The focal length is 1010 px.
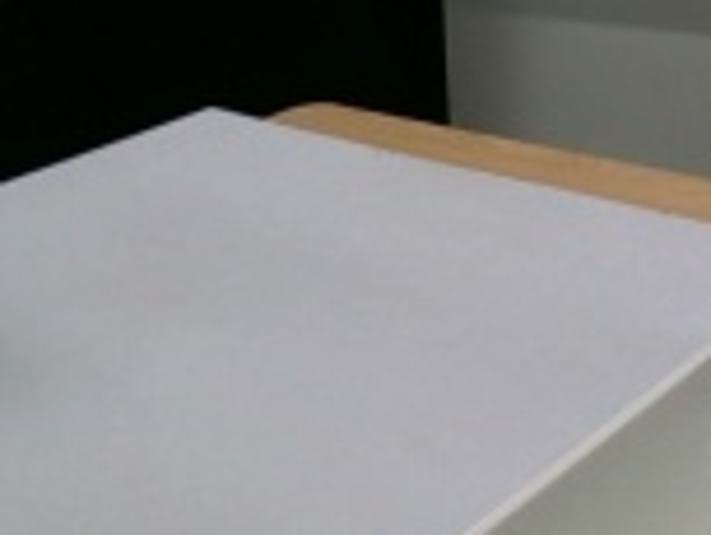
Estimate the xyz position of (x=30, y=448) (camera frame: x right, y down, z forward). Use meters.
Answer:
(-0.127, 0.071, 0.394)

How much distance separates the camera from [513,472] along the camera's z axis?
338 mm

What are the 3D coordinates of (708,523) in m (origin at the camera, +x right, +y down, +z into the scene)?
(0.085, 0.061, 0.235)

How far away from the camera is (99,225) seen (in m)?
0.60

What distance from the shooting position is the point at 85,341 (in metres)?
0.47

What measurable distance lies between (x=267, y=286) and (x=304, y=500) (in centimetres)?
17.5

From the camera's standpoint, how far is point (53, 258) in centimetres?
57.0

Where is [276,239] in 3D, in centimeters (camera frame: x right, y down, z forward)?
(-4.2, -1.4, 55.0)

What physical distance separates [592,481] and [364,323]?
262 mm

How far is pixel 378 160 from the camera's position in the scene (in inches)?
25.47

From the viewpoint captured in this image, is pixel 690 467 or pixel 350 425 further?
pixel 350 425

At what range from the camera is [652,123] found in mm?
1722

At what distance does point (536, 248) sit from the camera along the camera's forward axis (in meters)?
0.50

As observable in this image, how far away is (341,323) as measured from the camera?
45.4cm

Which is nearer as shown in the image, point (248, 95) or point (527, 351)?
point (527, 351)

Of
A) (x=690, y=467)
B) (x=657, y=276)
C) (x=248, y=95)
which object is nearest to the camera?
(x=690, y=467)

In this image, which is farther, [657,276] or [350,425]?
[657,276]

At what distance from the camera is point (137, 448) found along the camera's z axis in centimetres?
38.3

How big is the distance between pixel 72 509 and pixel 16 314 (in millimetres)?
184

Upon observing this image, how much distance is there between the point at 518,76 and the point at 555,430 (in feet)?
5.27

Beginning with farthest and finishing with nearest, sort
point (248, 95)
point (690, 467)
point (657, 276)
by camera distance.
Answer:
point (248, 95) → point (657, 276) → point (690, 467)

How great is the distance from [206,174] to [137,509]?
34.9 cm

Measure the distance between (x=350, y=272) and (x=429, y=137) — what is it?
0.26 meters
